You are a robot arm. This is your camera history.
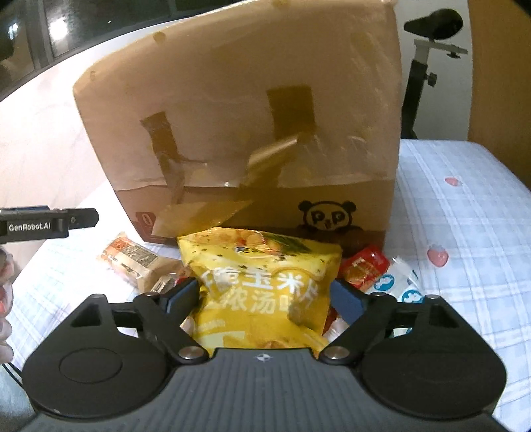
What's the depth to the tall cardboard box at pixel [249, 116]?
approximately 16.2 centimeters
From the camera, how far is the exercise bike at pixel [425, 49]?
approximately 58.6 centimeters
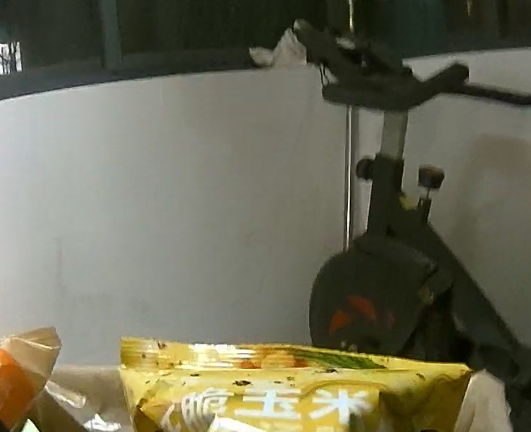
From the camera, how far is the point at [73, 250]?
approximately 117.4 centimeters
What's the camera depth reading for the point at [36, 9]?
approximately 123.7 centimeters
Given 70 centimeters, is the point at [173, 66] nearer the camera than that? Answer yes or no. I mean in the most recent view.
no
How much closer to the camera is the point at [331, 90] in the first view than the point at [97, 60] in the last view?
118.3 centimeters
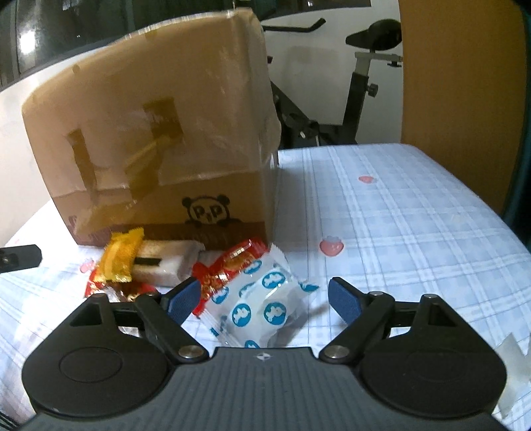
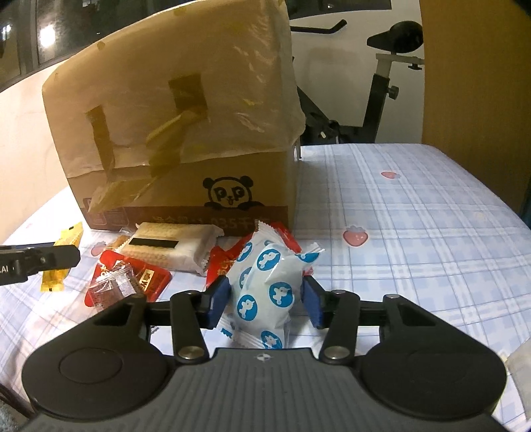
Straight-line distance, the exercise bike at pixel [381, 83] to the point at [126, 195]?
approximately 95.1 centimeters
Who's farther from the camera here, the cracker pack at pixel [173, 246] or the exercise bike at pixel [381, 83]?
the exercise bike
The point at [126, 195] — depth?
approximately 22.3 centimeters
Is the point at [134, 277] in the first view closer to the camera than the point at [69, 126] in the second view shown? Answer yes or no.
yes
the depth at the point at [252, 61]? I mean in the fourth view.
approximately 15.2 centimeters
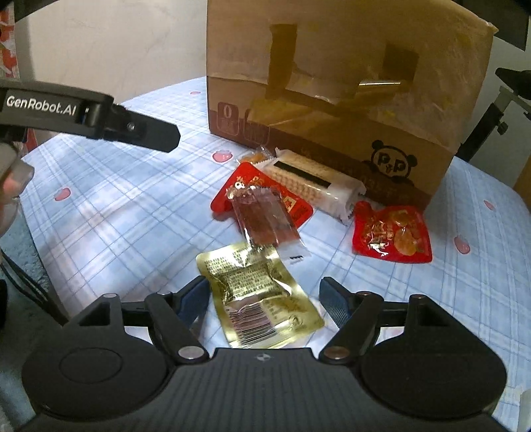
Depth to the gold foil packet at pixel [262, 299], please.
approximately 13.6 centimeters
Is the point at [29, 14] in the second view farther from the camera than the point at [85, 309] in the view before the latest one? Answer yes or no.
yes
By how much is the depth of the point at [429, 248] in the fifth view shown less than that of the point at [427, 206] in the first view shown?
6.6 centimeters
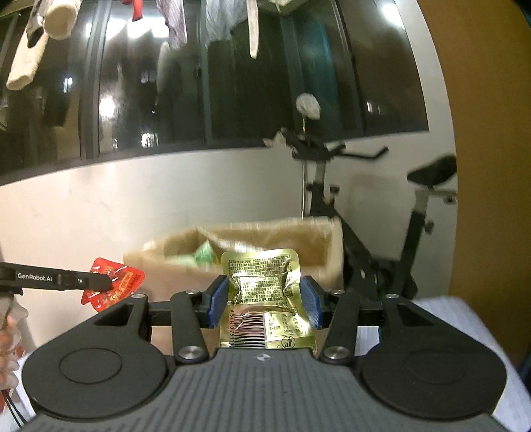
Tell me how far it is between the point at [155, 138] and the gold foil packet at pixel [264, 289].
approximately 153.6 centimeters
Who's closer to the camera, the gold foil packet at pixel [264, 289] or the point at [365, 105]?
the gold foil packet at pixel [264, 289]
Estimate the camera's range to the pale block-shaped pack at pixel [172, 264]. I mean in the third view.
approximately 22.4 centimeters
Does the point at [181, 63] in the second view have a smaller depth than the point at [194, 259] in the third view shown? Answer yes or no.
no
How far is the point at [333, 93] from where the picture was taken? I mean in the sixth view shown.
approximately 196.5 centimeters
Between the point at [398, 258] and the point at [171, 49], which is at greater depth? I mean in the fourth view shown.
the point at [398, 258]
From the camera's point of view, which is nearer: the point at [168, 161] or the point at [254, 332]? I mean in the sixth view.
the point at [254, 332]
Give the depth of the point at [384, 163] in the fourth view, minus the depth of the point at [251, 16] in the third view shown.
22.5 centimeters
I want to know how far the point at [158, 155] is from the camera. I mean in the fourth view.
approximately 18.5 centimeters
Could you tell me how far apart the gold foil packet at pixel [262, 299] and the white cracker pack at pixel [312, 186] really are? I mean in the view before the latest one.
approximately 12.4 centimeters
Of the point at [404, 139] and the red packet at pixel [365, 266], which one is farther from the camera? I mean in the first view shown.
the point at [404, 139]
